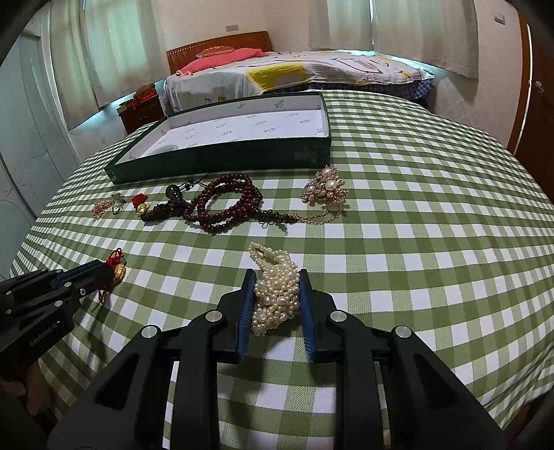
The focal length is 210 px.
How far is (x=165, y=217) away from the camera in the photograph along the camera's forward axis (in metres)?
0.19

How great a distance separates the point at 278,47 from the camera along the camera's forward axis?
2091 millimetres

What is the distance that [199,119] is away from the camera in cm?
38.5

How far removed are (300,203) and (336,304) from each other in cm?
9.2

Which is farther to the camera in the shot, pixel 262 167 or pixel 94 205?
pixel 94 205

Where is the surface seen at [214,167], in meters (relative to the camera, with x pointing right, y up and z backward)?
(-0.071, 0.063, -0.229)

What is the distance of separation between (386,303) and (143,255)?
7.59 inches

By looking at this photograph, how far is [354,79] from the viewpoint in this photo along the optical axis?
71.3 centimetres

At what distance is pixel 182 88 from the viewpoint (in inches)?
46.54

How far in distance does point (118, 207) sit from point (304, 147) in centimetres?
23.9

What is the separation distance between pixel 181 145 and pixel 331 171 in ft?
0.85

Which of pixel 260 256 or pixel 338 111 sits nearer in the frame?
pixel 260 256

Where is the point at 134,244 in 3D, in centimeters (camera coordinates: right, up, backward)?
(-13.7, -2.0, -17.2)

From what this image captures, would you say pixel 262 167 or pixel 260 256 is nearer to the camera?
pixel 260 256

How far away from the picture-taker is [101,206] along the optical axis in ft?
0.74

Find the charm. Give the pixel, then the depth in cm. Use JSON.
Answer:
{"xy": [118, 265], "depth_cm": 14.7}

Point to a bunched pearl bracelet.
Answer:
(277, 294)

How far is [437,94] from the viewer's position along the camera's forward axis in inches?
40.47

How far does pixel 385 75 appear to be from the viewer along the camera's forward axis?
808mm
